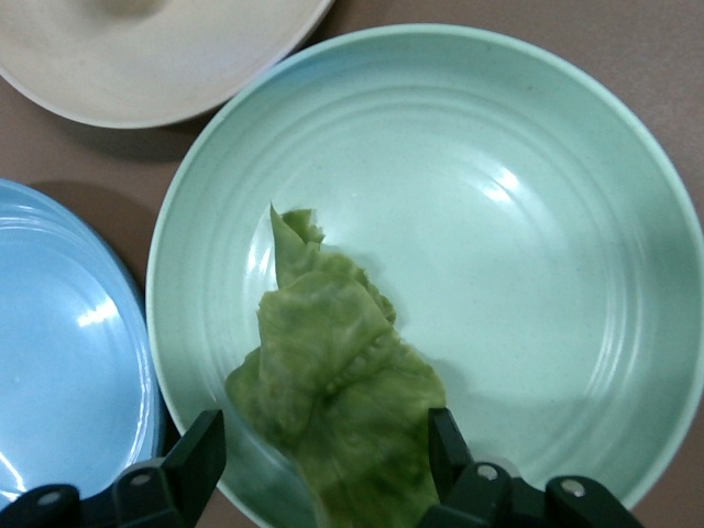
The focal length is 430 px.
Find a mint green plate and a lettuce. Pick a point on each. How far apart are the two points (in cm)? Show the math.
Mint green plate: pixel (519, 215), depth ≈ 15.6 cm
Lettuce: pixel (333, 389), depth ≈ 15.0 cm
Offset across the image ≈ 9.2 cm
Depth offset = 15.6 - 15.0 = 0.6 cm
Total distance = √(offset across the image² + depth offset²) = √(9.2² + 0.6²) = 9.2 cm
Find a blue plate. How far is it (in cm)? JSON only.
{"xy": [81, 413], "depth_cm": 20.3}
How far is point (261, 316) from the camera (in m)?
0.160
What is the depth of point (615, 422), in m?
0.143
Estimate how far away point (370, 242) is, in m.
0.169
